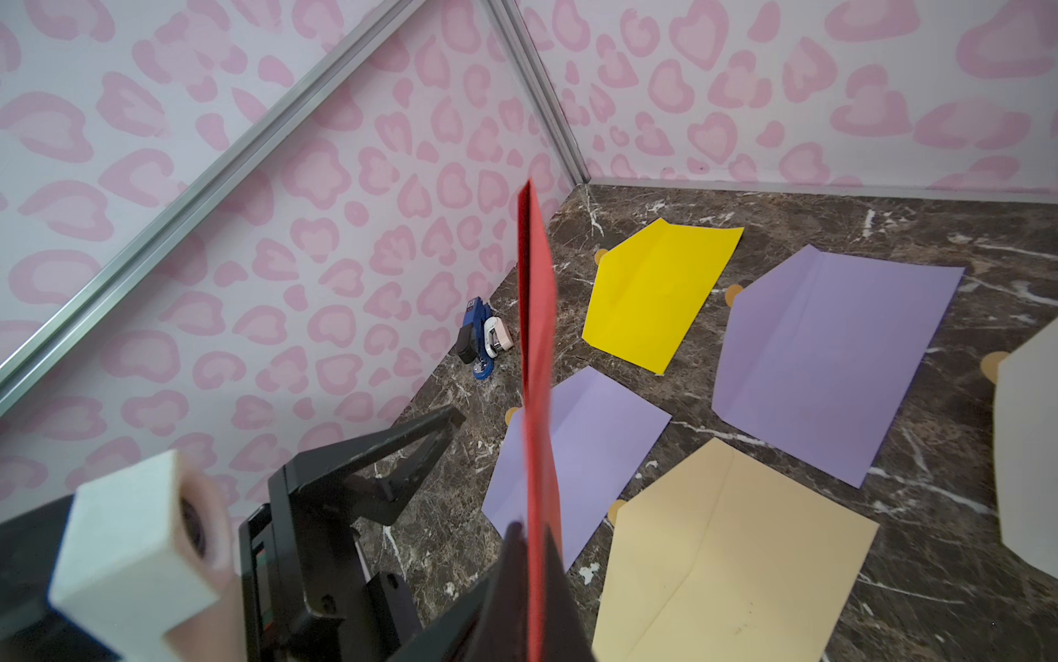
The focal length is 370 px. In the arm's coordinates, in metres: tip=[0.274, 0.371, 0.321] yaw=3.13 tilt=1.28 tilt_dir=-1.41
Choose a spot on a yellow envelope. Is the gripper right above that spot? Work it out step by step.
Yellow envelope: at (736, 555)
Where the gripper would land: (725, 660)
Offset right in the picture ~ 0.031 m
Offset up in the picture ~ 0.063 m
Picture right, in the arm's axes = (cos(yaw), sin(yaw)) = (cos(3.13), sin(3.13)) = (-1.000, 0.012)
Picture up, in the arm's axes = (-sin(yaw), cos(yaw)) = (-0.012, -1.000)
Move = offset right * picture right + offset up * picture up = 0.031 * (-1.000, 0.012) + 0.063 * (-0.012, -1.000) = (-0.032, -0.063) m
Goal = tip + move = (0.274, 0.371) + (-0.032, -0.063) = (0.242, 0.308) m
Distance to move = sqrt((-0.032)**2 + (-0.063)**2) = 0.071 m
Lined up (within 0.02 m)? 0.071 >= 0.02, so no
